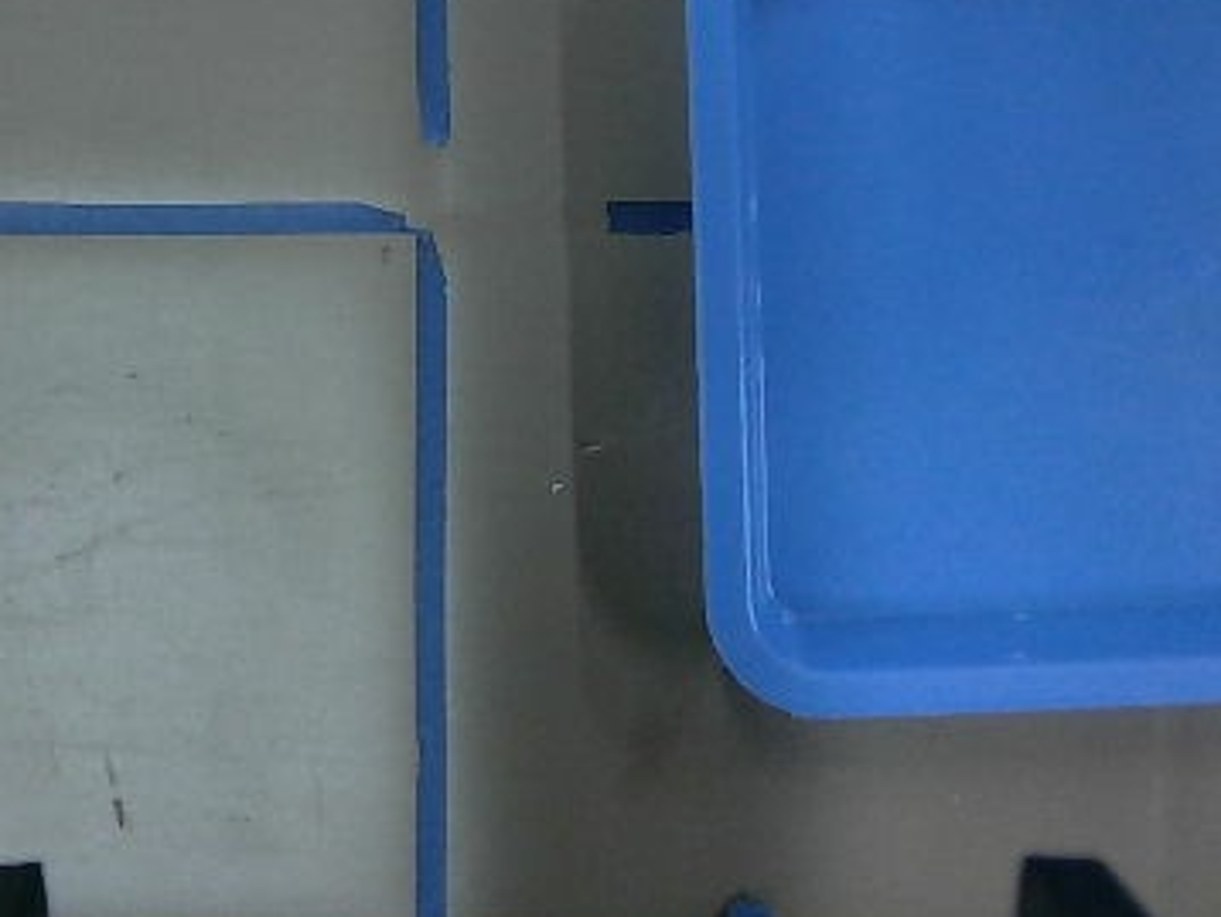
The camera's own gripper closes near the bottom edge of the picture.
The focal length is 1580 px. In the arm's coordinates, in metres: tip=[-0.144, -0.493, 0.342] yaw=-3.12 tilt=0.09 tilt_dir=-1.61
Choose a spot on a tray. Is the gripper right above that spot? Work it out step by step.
Tray: pixel (1096, 131)
Spot straight below the gripper: (460, 465)
Offset right in the picture: about 0.204 m
Offset up in the picture: about 0.104 m
Picture right, in the arm's axes = (cos(yaw), sin(yaw)) = (cos(-3.12), sin(-3.12)) = (-1.000, -0.022)
Picture up, in the arm's axes = (-sin(yaw), cos(yaw)) = (0.022, -1.000)
Move = offset right * picture right + offset up * picture up = 0.204 * (-1.000, -0.022) + 0.104 * (0.022, -1.000) = (-0.202, -0.108) m
Target = tip + move = (-0.144, -0.493) + (-0.202, -0.108) = (-0.346, -0.601) m
Length of the move = sqrt((-0.202)^2 + (-0.108)^2) = 0.229 m
Lined up (within 0.02 m)? 0.229 >= 0.02, so no
